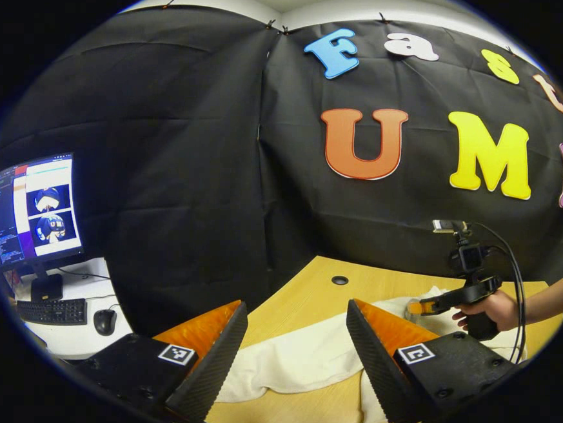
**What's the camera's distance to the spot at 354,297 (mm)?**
about 468 mm

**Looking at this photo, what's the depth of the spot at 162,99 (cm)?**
about 52 cm

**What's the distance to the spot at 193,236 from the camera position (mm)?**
about 683 mm

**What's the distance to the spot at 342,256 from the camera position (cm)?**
about 72 cm

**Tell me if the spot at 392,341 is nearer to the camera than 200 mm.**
yes

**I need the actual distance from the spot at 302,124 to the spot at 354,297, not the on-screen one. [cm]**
about 66 cm

